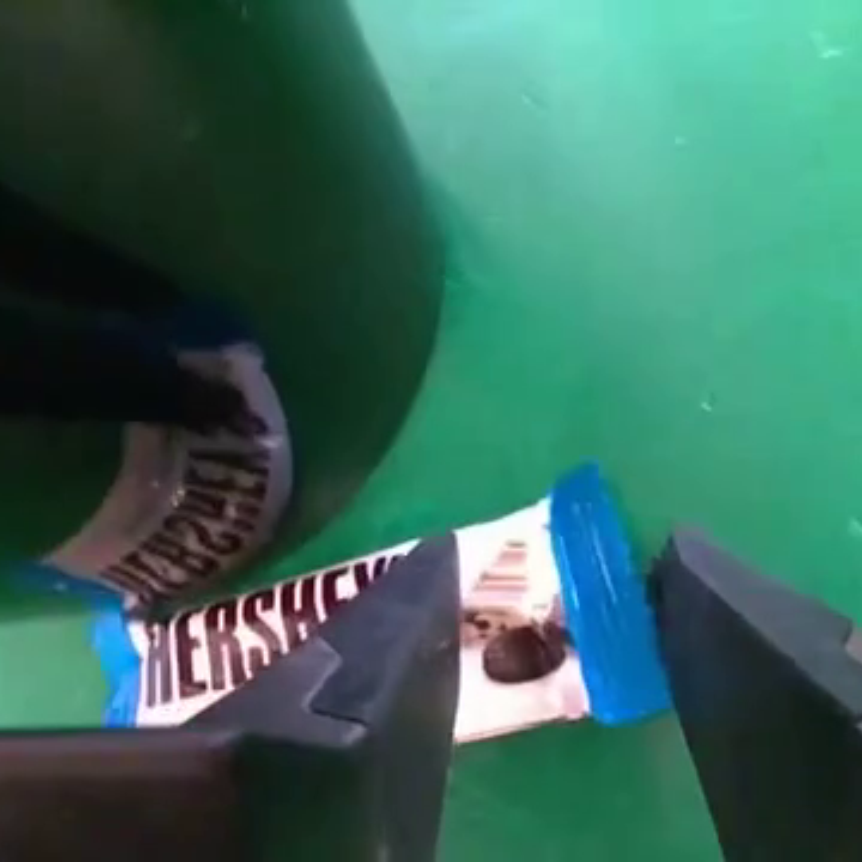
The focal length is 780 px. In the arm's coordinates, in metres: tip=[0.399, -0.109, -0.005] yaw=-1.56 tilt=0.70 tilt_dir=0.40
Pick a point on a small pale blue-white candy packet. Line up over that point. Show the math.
Small pale blue-white candy packet: pixel (556, 618)
Going straight down, the gripper lands at: (570, 562)
Offset right in the picture ≈ -0.002 m
Offset up in the picture ≈ -0.008 m
Picture right, in the arm's axes = (cos(yaw), sin(yaw)) = (cos(-1.56), sin(-1.56)) = (0.011, -1.000)
Picture up, in the arm's axes = (-sin(yaw), cos(yaw)) = (1.000, 0.011)
Move = offset right × picture right + offset up × picture up = -0.002 × (0.011, -1.000) + (-0.008) × (1.000, 0.011) = (-0.008, 0.002) m
Goal = tip + move = (0.399, -0.109) + (-0.008, 0.002) = (0.391, -0.107) m
Length of the move = √((-0.008)² + 0.002²) = 0.008 m
Already lined up (within 0.02 m)? 0.008 < 0.02, so yes
